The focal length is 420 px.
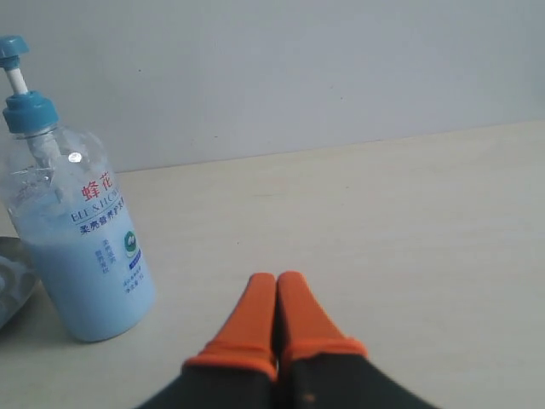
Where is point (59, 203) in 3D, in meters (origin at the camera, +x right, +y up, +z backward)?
(-0.164, -0.012, -0.328)

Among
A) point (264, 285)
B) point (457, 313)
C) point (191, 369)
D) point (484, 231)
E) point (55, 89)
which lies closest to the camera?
point (191, 369)

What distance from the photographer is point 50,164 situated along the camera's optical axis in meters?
0.327

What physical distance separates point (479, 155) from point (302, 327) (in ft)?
2.012

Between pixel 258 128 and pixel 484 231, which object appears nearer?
pixel 484 231

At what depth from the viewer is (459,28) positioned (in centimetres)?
61.4

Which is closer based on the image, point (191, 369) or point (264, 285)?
point (191, 369)

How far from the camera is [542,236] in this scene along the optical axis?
44.2 cm

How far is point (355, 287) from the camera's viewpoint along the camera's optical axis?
1.344 ft

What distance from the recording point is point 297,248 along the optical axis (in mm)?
476

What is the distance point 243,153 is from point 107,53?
259 millimetres

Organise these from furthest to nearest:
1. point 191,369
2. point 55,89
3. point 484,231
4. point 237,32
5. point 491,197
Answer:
point 55,89 > point 237,32 > point 491,197 > point 484,231 > point 191,369

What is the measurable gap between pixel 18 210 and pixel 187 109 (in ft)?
1.252

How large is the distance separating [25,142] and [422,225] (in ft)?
1.326

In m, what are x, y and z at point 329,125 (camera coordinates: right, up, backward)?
(0.096, 0.103, -0.692)

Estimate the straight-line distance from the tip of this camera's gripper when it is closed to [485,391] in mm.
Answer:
262

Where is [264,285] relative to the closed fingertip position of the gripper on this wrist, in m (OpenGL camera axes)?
(-0.003, 0.009, 0.015)

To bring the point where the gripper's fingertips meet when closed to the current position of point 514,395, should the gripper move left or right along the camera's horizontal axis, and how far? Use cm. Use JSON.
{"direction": "right", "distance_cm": 16.9}

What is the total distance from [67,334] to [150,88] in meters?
0.394

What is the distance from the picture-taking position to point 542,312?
356 mm

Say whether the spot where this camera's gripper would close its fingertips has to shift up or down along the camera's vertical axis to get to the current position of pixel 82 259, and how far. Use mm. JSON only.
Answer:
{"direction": "down", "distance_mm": 25}

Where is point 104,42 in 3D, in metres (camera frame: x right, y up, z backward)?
(-0.249, 0.218, -0.632)

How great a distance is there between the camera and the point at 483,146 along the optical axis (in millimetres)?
641

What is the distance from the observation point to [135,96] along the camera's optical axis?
2.207 ft

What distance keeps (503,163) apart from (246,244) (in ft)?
1.238

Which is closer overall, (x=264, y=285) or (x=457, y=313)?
(x=264, y=285)

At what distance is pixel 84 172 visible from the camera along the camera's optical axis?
0.335 m
